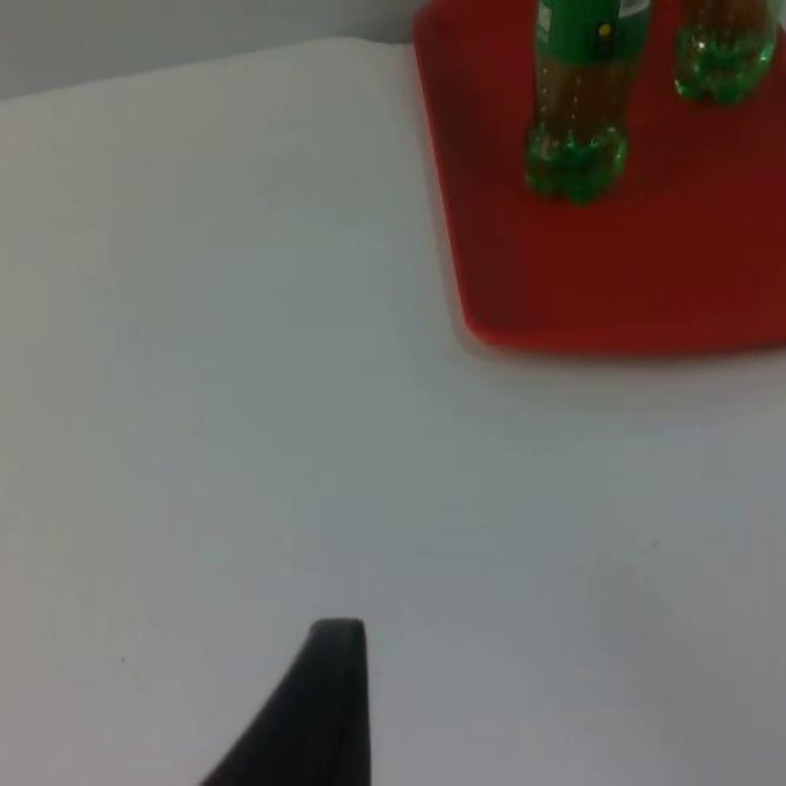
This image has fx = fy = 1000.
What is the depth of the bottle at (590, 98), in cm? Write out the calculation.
Actual size ≈ 5.2 cm
Endpoints: (536, 93), (627, 102)
Apparent size = √((627 − 536)² + (102 − 93)²) = 91 px
Depth = focal length × actual size / apparent size = 1000 × 5.2 / 91 = 57.1 cm
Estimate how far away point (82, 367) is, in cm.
54.2
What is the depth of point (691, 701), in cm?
41.1
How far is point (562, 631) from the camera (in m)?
0.432
